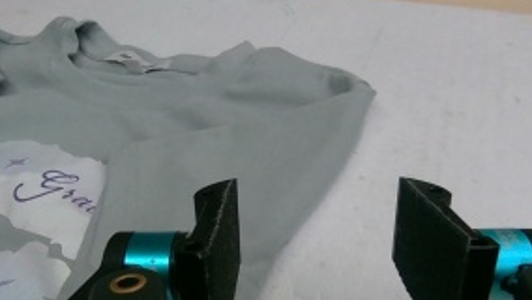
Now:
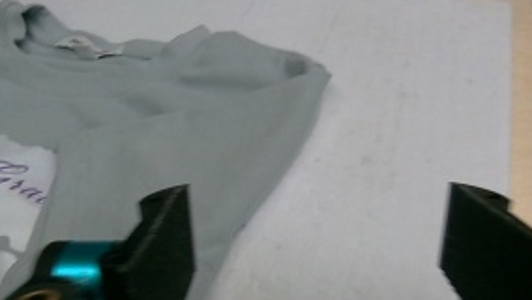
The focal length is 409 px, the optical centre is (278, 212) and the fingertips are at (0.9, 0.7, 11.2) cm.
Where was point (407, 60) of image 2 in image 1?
[452, 78]
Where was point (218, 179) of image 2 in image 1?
[262, 194]
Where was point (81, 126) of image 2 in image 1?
[130, 138]
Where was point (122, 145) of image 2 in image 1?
[169, 158]
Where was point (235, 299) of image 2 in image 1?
out of view
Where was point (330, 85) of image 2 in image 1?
[375, 102]
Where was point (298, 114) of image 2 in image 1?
[342, 131]
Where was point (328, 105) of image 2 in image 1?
[373, 123]
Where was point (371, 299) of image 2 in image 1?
out of view
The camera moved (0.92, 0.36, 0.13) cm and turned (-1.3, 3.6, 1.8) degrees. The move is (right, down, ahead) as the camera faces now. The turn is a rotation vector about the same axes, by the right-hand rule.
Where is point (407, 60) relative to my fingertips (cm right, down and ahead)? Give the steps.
Same point in image 1: (452, 78)
Lens distortion: small, but there's too little parallax to triangulate reliably
Depth by eye ≈ 27.3 cm
Right of the camera = (x - centre x) × depth / focal length = (407 - 278) × 27.3 / 409 = 8.6 cm
Down from the camera = (y - centre y) × depth / focal length = (60 - 212) × 27.3 / 409 = -10.1 cm
Offset = (right, down, depth) - fingertips = (8.6, -10.1, 27.3) - (0.9, 0.7, 11.2) = (7.7, -10.8, 16.1) cm
If I closed now, would that point be between the fingertips? no
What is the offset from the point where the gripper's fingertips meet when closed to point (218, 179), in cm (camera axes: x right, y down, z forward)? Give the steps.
Same point in image 1: (262, 194)
Lens distortion: small
Corrected for the turn = (262, 194) rotated by (1.3, -3.6, -1.8) degrees = (235, 186)
Disparity in x = 235 - 218 = 17 px
Pixels from centre = 235 - 278 = -43 px
Depth = (focal length × move right - pixels from centre × move ahead) / disparity = (409 × 0.92 - (-43) × 0.13) / 17 = (376.28 - (-5.59)) / 17 = 381.87 / 17 = 22.5 cm
Right of the camera = (x - centre x) × depth / focal length = (218 - 278) × 22.5 / 409 = -3.3 cm
Down from the camera = (y - centre y) × depth / focal length = (179 - 212) × 22.5 / 409 = -1.8 cm
Offset = (right, down, depth) - fingertips = (-3.3, -1.8, 22.5) - (0.9, 0.7, 11.2) = (-4.2, -2.5, 11.3) cm
If I closed now, would that point be between the fingertips? no
